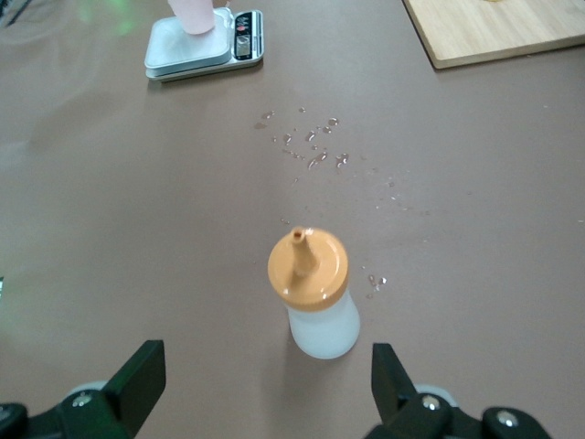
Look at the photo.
the bottle seen at <307, 262> left or right of hand:
right
remaining gripper advance to the bottle seen at <307, 262>:
2.3 inches
